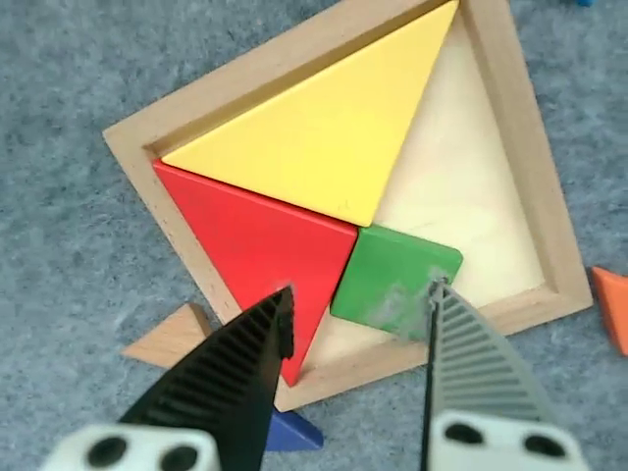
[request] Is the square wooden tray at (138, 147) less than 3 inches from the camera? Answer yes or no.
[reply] no
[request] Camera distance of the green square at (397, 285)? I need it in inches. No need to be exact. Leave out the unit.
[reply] 6
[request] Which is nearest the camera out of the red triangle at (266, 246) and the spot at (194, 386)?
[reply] spot at (194, 386)
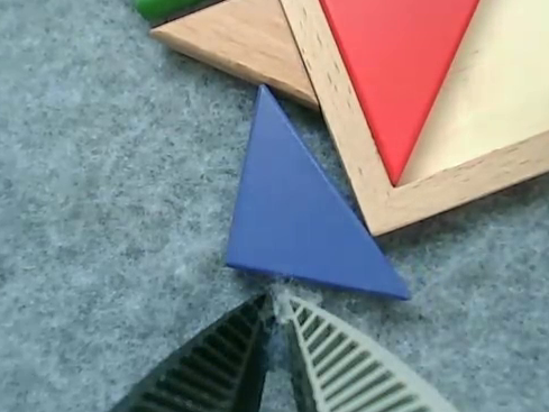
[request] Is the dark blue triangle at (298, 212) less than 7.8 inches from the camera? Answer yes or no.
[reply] yes
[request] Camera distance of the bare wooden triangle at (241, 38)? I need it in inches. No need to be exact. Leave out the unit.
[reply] 5
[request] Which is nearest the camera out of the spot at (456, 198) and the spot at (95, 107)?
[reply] spot at (456, 198)
